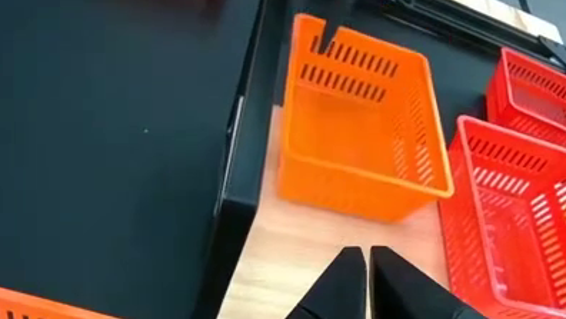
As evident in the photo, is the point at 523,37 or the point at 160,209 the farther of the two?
the point at 523,37

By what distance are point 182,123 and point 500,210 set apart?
11.39 inches

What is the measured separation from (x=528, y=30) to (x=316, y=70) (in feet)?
1.63

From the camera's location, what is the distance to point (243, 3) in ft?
1.79

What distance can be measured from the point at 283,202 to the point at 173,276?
89mm

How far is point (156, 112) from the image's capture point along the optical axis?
0.40 metres

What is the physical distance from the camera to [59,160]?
1.129 feet

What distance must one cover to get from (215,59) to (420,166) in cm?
22.8

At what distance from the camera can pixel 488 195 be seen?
40.9cm

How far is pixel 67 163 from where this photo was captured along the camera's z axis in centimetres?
34.5

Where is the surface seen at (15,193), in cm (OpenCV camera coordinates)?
(-17.4, 2.3, 31.9)

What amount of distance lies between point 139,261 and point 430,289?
10.44 inches

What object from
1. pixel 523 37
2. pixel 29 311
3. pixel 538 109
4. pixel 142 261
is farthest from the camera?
pixel 523 37

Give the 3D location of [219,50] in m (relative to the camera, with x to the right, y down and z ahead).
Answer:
(-0.061, -0.107, 0.478)

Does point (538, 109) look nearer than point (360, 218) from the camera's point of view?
No

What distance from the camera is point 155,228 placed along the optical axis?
0.33 meters

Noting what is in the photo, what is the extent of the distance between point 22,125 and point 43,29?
11.4 centimetres

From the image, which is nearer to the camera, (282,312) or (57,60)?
(282,312)

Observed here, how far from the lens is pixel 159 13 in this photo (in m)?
0.49

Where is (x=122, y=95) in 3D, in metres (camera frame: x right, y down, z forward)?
(-0.131, -0.052, 0.402)

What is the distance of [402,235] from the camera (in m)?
0.34

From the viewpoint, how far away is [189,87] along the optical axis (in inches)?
16.94

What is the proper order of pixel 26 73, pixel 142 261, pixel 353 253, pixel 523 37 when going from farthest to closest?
1. pixel 523 37
2. pixel 26 73
3. pixel 142 261
4. pixel 353 253
